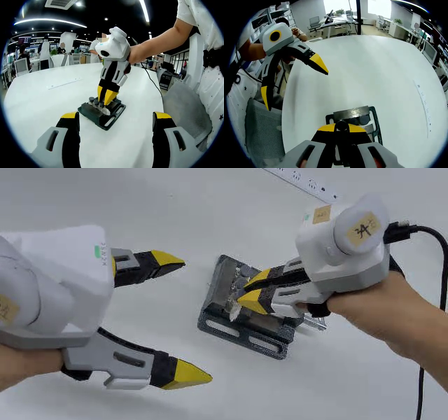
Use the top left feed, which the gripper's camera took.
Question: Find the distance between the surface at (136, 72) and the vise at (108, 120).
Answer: ~0.974 metres

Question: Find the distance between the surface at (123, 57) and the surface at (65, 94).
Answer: ~0.330 metres

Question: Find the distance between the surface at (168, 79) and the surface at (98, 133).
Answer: ~3.148 metres

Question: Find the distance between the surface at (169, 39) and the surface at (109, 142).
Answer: ~0.351 metres

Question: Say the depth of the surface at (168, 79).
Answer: ~2.407 metres

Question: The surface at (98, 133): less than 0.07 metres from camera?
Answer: nope

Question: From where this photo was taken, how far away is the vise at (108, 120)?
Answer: ~0.222 metres

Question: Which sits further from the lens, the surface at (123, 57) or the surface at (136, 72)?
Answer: the surface at (136, 72)

